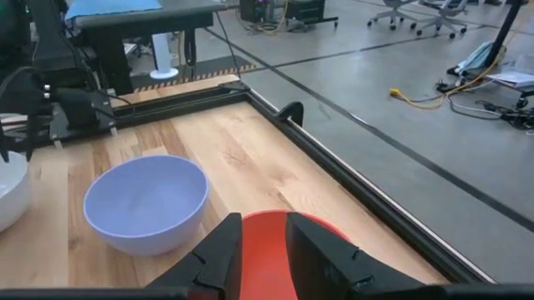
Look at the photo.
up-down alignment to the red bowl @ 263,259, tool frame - Down by 167 millimeters.
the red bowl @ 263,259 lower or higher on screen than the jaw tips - Lower.
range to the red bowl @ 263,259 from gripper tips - 265 millimeters.
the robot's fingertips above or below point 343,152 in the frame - Below.
